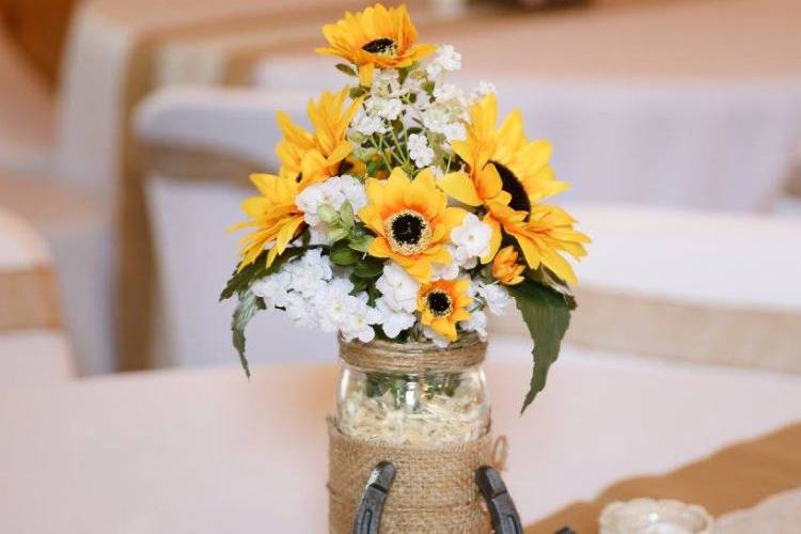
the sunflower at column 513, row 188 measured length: 0.12 m
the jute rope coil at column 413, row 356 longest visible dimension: 0.08 m
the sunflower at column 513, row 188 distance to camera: 1.26 m
